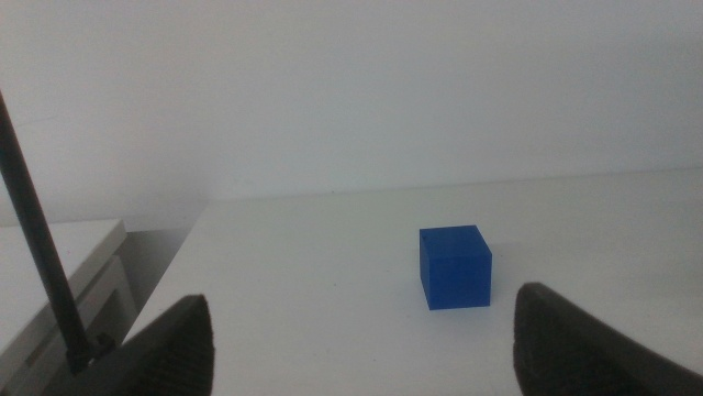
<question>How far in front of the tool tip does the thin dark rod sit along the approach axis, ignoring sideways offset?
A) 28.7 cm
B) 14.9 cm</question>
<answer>A</answer>
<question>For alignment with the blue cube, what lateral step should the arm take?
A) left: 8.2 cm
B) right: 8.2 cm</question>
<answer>B</answer>
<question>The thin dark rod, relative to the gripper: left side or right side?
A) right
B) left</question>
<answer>B</answer>
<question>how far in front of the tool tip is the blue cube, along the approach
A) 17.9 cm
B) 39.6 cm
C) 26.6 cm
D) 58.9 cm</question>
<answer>C</answer>
